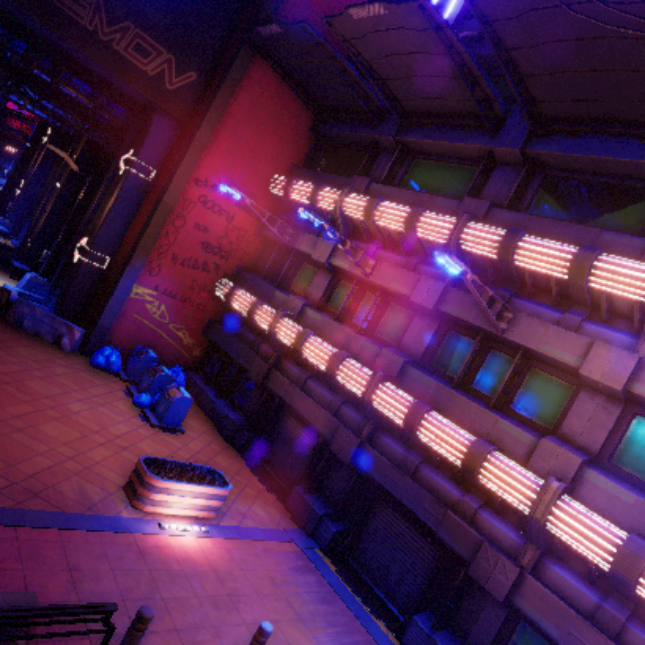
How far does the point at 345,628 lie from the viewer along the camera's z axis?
407 inches

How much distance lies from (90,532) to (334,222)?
1236cm

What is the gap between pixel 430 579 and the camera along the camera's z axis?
1115 cm

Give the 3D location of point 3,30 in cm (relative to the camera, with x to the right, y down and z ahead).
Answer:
(-1104, -1013, 1827)

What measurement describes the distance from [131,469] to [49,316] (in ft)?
27.5

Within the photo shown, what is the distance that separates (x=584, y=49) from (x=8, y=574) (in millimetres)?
13675

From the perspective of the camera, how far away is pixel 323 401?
50.2ft

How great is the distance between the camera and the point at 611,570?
26.6 ft

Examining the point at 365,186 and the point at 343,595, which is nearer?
the point at 343,595

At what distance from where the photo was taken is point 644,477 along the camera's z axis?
929 centimetres

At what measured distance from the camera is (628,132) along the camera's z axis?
10989mm

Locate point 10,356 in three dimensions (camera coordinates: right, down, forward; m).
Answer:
(-9.13, 1.02, 15.20)

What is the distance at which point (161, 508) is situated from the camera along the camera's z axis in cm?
1091

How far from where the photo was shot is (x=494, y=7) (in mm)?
10137

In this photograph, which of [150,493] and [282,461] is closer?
[150,493]

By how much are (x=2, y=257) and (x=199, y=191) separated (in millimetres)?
13180

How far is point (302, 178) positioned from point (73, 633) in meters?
16.9

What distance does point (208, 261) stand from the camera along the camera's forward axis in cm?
2007

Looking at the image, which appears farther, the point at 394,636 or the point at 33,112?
the point at 33,112

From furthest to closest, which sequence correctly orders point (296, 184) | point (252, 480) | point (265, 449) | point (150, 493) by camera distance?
point (296, 184)
point (265, 449)
point (252, 480)
point (150, 493)

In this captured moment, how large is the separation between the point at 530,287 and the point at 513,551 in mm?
5838

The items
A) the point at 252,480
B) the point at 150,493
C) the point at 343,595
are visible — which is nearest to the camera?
the point at 150,493

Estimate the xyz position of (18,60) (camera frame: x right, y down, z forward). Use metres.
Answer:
(-11.32, -9.75, 19.55)
